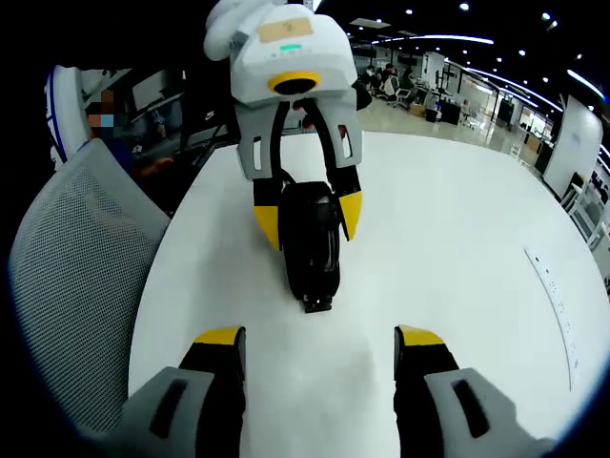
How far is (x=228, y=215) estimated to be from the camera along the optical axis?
0.883ft

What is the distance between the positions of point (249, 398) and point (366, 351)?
0.105 metres

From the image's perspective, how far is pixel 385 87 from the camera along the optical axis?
12.095 feet

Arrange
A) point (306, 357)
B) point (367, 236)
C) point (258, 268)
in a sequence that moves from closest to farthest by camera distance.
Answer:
point (306, 357), point (258, 268), point (367, 236)

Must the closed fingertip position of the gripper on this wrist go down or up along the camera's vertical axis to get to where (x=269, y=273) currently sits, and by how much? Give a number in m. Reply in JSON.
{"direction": "up", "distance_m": 0.022}

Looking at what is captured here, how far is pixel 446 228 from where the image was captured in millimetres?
236

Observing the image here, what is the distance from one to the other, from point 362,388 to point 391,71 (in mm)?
5545

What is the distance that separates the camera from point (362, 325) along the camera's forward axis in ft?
0.528

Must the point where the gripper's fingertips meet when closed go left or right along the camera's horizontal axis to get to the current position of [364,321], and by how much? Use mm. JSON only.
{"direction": "right", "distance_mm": 42}

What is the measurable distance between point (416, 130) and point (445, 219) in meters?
3.297

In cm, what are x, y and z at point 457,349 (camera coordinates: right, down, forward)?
(13.6, 10.7, 13.0)

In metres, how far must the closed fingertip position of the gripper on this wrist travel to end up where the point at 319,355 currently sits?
0.042

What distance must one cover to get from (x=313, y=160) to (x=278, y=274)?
247 millimetres

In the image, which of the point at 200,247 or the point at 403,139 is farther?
the point at 403,139

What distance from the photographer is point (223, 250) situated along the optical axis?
22.5 cm

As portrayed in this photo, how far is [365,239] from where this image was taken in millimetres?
228

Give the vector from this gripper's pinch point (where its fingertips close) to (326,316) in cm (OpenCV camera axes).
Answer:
(0.9, 1.0, 4.4)

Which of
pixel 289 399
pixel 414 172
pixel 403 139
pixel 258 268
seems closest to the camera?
pixel 289 399

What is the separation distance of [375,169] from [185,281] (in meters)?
0.342

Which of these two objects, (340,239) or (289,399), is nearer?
(289,399)

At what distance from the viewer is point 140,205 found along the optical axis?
0.227 metres

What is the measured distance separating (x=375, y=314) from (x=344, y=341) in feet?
0.123

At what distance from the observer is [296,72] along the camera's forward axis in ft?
0.248

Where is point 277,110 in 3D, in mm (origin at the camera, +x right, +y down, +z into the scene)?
(-26, -93, 129)

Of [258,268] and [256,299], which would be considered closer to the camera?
[256,299]

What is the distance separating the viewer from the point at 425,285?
0.182 meters

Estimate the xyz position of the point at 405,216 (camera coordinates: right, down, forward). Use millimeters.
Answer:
(126, -26, 253)
